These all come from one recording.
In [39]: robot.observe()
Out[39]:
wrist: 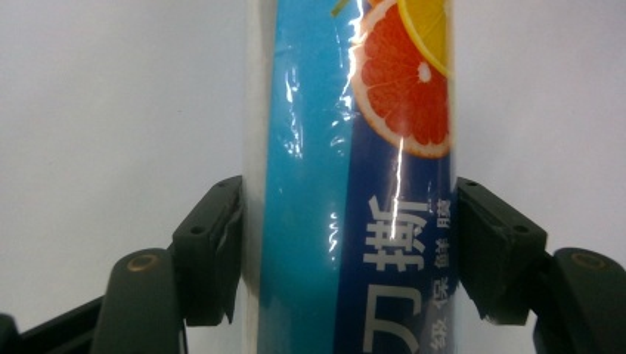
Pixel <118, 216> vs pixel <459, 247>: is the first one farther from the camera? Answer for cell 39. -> yes
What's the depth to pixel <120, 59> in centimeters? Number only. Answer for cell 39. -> 15.5
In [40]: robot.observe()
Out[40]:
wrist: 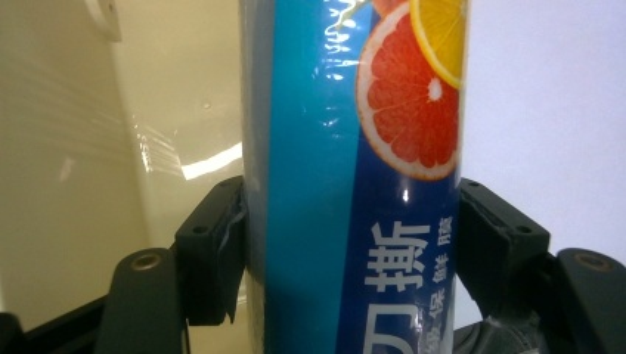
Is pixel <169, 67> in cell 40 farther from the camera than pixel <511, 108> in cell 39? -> yes
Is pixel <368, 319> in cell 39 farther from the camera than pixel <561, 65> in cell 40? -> no
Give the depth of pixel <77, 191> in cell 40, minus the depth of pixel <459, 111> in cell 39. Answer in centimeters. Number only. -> 3.5
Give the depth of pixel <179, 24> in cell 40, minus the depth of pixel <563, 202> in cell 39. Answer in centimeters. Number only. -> 11.3
